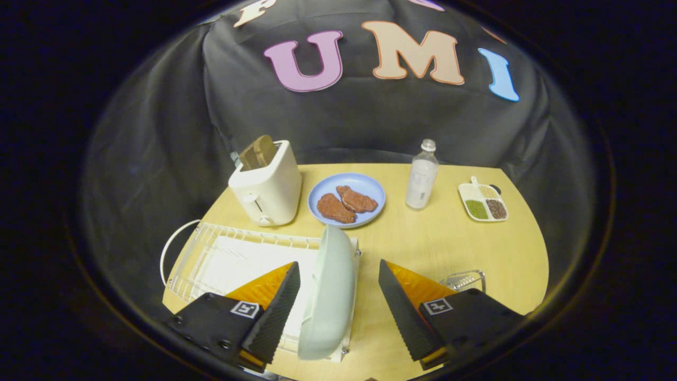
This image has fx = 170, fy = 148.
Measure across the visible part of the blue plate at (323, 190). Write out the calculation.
Real span ~ 20.4 cm
Edges: (308, 200), (385, 200)
Span in the image = 385 - 308 = 77 px
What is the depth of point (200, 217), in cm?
62.7
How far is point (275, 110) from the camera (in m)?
0.605
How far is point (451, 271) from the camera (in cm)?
26.9
